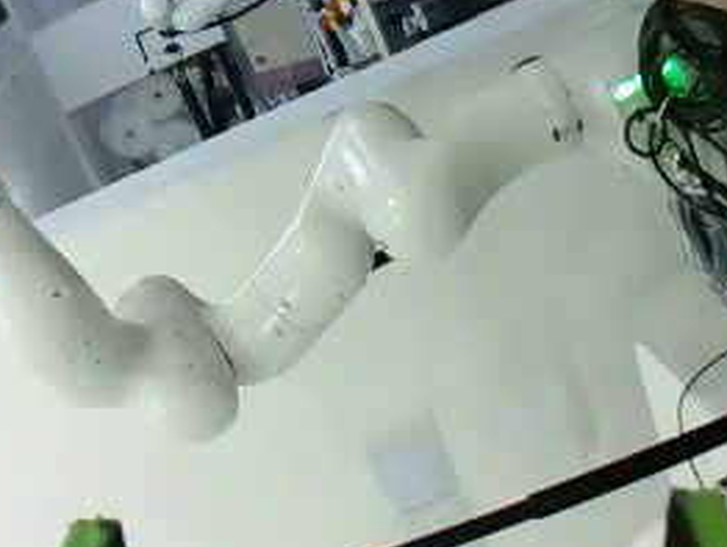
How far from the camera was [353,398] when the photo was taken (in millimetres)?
1391

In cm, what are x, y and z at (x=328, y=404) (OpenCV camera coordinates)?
(-4.7, 18.1, 139.1)

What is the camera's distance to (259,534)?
4.738 ft

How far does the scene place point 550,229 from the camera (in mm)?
1339

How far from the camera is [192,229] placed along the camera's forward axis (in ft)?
4.31

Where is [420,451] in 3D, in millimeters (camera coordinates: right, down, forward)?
(82, 253, 1425)

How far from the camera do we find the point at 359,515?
1439mm

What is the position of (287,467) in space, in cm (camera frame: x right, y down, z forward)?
(-10.6, 27.7, 141.6)

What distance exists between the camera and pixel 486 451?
142.1cm

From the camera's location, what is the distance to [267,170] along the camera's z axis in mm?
1297

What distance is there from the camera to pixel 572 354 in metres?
1.39

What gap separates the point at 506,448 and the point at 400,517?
7.25 inches

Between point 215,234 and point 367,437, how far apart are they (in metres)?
0.36

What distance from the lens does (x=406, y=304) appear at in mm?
1358
